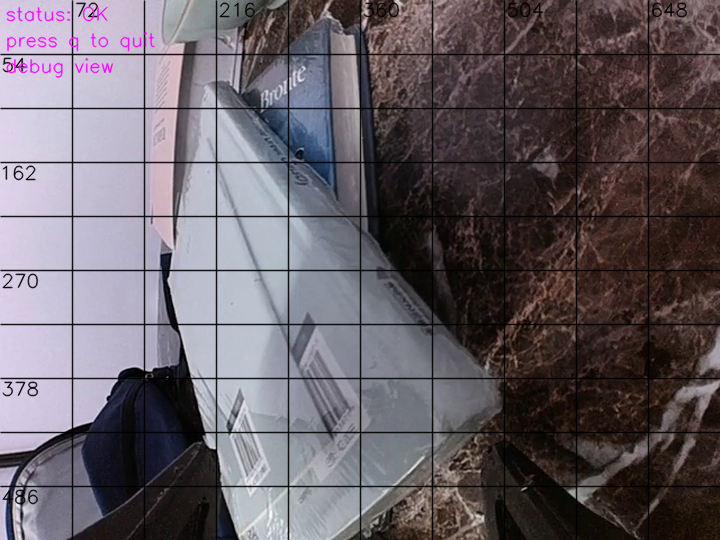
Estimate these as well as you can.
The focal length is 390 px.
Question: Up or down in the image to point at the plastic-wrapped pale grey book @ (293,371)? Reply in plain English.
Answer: Up.

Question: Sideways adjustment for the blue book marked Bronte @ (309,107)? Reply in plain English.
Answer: Probably 1.6 cm to the left.

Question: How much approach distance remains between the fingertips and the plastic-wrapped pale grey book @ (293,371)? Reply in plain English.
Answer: Around 1.7 cm to go.

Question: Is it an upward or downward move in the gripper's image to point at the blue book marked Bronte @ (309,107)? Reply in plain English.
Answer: Shift up.

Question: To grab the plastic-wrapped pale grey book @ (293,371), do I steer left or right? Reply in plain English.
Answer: Confirmed: left.

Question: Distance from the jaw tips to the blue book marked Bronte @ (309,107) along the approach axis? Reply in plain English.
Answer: 9.0 cm or so.

